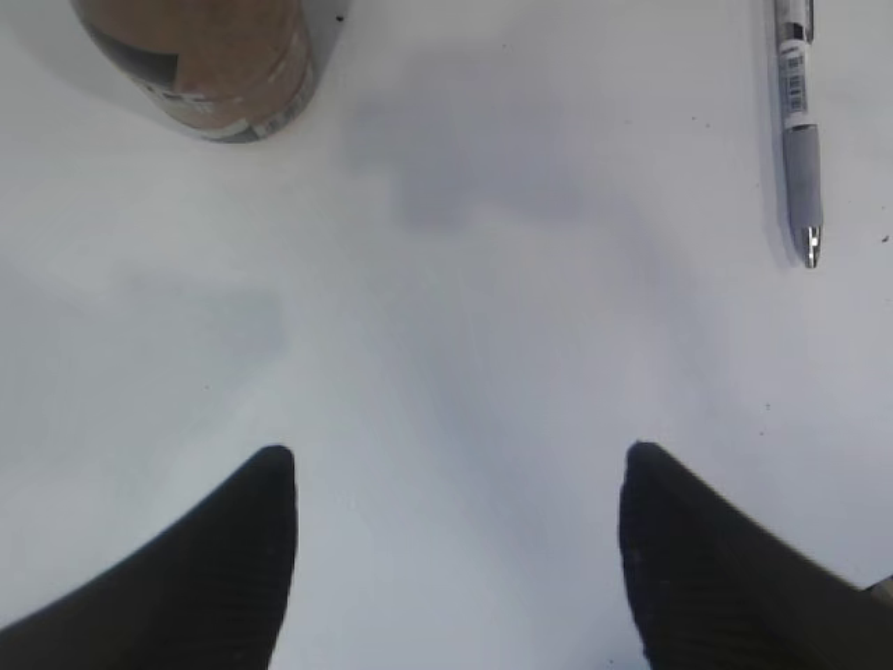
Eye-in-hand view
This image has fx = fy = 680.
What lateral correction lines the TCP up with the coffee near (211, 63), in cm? Left 6.4 cm
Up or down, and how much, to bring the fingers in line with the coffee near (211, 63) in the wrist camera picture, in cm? Up 6.9 cm
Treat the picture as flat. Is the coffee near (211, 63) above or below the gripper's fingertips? Above
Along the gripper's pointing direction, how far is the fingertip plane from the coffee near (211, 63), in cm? 9.0 cm
